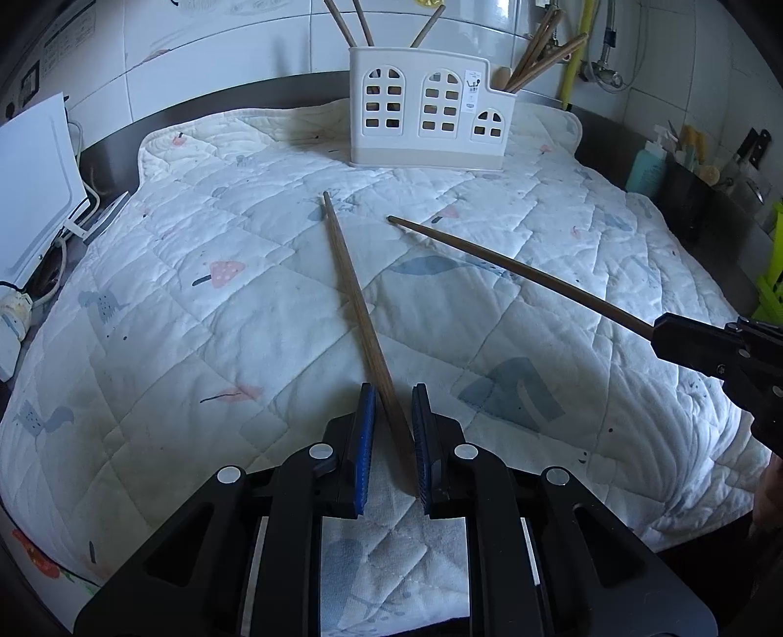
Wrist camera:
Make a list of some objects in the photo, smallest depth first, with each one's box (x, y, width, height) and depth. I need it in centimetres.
1. white quilted mat: [0, 101, 767, 534], 14.5 cm
2. white plastic utensil holder: [350, 47, 166, 123], 26.2 cm

